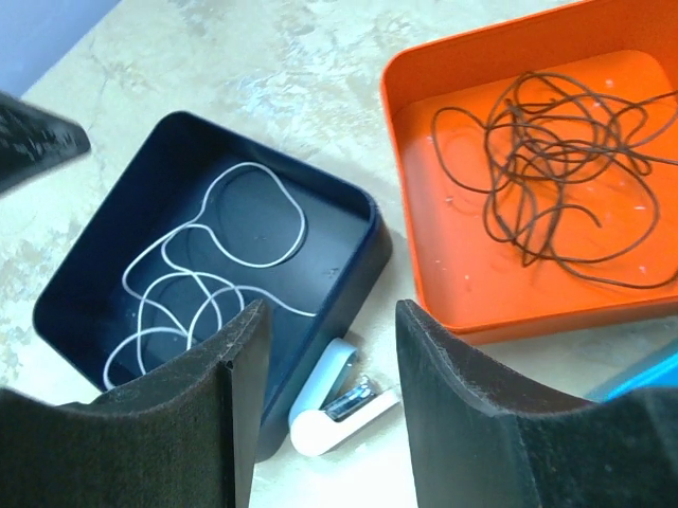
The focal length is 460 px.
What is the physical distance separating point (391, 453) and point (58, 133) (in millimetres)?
242

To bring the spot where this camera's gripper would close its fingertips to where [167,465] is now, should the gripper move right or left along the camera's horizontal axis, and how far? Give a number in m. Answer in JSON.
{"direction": "left", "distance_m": 0.020}

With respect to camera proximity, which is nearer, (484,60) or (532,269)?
(532,269)

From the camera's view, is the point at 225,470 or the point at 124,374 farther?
the point at 124,374

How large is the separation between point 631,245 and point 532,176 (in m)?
0.073

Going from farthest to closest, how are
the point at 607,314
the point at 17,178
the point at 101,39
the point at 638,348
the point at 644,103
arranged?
the point at 101,39 → the point at 644,103 → the point at 638,348 → the point at 607,314 → the point at 17,178

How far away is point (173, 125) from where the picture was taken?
1.105 ft

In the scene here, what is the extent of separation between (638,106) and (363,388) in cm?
25.5

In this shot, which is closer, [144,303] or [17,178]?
[17,178]

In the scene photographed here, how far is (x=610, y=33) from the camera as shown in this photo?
301 millimetres

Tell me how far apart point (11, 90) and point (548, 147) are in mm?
554

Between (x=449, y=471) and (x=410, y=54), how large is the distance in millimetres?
275

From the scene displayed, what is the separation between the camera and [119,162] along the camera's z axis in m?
0.408

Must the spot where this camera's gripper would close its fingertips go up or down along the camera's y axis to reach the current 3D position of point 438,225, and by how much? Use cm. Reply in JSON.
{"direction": "up", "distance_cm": 3.7}

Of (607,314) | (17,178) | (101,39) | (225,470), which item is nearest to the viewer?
(225,470)

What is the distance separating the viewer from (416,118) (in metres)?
0.341

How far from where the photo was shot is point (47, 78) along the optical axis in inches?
18.52

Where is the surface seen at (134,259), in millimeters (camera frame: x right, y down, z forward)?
(-164, 5, 367)

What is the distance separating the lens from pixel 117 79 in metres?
0.443

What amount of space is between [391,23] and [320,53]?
0.063m

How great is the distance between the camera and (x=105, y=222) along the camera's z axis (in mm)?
327

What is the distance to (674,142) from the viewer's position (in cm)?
29.0

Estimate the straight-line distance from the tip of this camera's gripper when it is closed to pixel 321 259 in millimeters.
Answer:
178

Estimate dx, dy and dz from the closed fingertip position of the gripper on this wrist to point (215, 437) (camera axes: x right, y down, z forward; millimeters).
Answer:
(-20, 15, -69)

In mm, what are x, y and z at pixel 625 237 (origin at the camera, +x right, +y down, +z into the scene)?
(175, -10, 280)

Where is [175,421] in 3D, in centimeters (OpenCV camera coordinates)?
(-2.2, 2.3, 6.1)

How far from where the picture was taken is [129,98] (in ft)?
1.410
